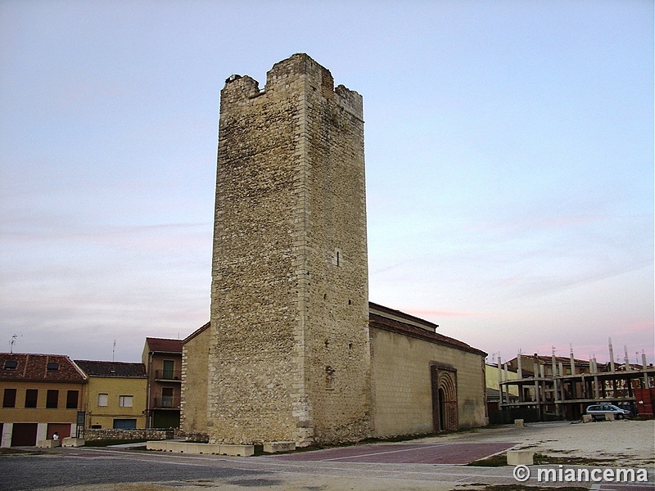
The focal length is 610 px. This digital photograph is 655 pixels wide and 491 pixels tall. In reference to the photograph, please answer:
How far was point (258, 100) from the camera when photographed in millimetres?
23453

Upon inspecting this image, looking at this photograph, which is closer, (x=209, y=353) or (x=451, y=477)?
(x=451, y=477)

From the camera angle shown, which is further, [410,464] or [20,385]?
[20,385]

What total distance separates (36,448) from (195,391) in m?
6.39

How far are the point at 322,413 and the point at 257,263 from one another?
564cm

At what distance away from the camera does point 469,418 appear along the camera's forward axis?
104 feet

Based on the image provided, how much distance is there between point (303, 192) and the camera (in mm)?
21234

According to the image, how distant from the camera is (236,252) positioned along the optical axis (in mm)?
22406

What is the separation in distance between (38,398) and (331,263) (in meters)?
26.5

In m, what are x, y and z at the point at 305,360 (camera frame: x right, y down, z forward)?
(-0.70, 3.71, 19.80)

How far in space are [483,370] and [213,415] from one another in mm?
18965

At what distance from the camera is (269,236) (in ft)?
71.1

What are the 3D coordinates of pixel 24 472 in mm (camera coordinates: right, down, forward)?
(-5988, 4497, 12156)

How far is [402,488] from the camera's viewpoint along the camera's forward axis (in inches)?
362

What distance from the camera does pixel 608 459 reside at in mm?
11922

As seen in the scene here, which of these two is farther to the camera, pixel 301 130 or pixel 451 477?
pixel 301 130

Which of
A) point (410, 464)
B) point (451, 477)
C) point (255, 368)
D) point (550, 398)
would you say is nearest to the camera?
point (451, 477)

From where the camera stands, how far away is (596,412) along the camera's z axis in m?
30.7

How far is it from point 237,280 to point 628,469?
48.4 feet

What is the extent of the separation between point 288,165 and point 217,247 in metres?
4.18

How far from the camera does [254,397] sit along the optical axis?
20625mm

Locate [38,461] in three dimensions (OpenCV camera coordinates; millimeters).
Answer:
(-7120, 5327, 15109)

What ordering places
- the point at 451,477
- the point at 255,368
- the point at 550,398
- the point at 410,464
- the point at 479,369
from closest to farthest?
the point at 451,477
the point at 410,464
the point at 255,368
the point at 479,369
the point at 550,398
